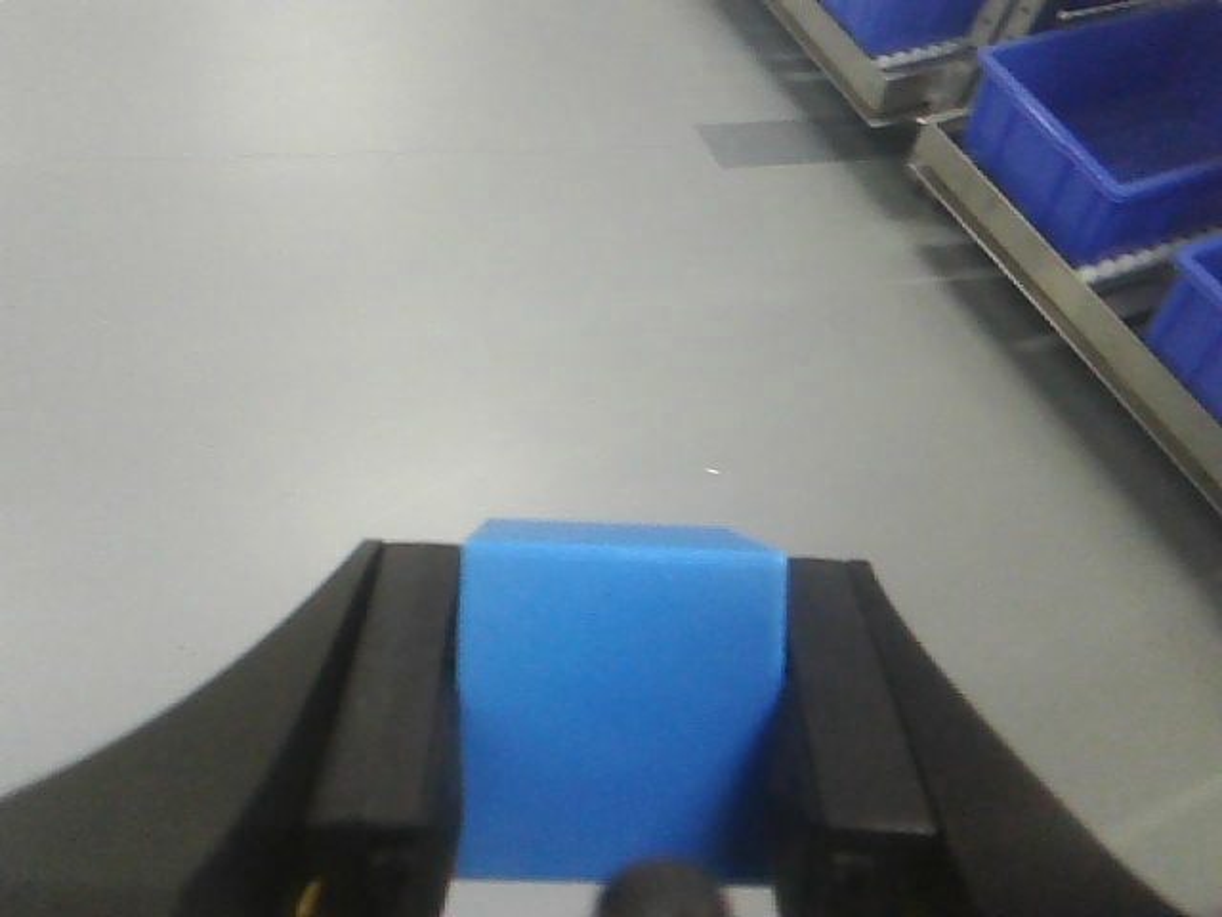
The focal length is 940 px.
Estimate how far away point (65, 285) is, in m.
1.320
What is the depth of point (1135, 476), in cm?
149.3
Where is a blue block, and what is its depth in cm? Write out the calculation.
Position in the image: (623, 700)
Edges: (461, 698), (774, 709)
Size in the image = sqrt((774 - 461)^2 + (709 - 698)^2) = 313 px
True size: about 3.8 cm
Depth = focal length * true size / size in the image = 940 * 3.8 / 313 = 11.4 cm
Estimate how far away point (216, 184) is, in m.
1.498
